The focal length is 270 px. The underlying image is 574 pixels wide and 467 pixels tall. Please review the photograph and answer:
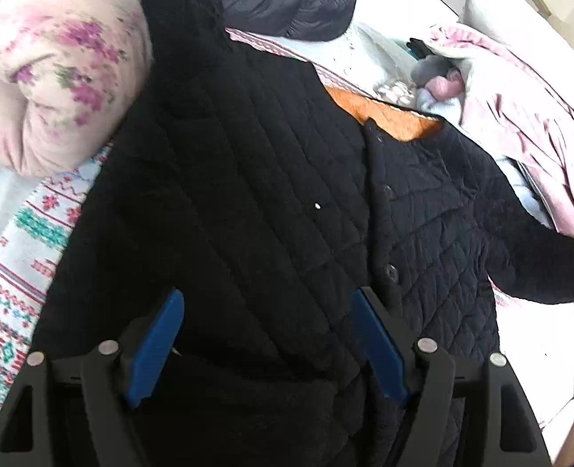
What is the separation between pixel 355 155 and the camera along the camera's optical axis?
1.061 ft

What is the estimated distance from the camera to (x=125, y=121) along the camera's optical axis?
0.537 feet

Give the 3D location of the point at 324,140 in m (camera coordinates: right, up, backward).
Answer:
(0.044, 0.105, -0.298)

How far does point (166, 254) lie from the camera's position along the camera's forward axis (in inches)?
6.35

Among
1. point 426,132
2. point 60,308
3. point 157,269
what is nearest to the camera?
point 60,308

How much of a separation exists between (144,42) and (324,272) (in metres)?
0.234

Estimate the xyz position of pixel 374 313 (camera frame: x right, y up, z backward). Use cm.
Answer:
(3.3, -3.0, -9.8)

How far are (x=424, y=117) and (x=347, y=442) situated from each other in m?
0.456

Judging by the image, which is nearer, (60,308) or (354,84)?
(60,308)

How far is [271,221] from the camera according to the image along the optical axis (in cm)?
21.7

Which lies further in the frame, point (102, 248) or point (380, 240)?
point (380, 240)

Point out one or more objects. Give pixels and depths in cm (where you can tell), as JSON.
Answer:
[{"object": "pink floral pillow", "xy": [27, 73]}, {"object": "black quilted jacket", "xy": [259, 189], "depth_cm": 22.0}, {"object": "patterned bedsheet", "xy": [1, 297]}]

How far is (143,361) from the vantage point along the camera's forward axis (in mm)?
69

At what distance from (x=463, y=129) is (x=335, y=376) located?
424mm

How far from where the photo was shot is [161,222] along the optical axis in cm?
16.5

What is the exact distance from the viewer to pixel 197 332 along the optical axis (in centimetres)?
15.5

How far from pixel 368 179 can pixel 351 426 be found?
0.265 m

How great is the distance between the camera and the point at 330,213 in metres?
0.259
